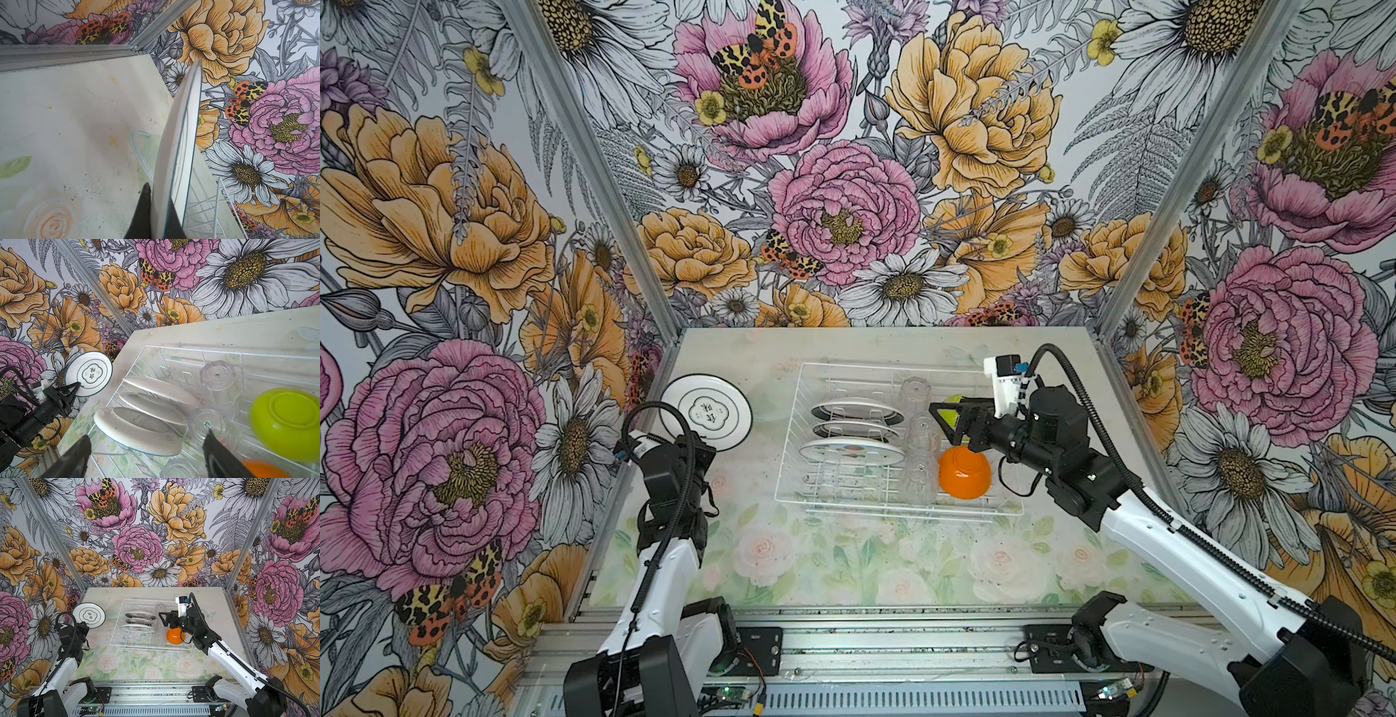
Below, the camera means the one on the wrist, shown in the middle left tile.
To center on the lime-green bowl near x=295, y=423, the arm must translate right.
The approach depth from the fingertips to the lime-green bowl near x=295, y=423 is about 7 cm.
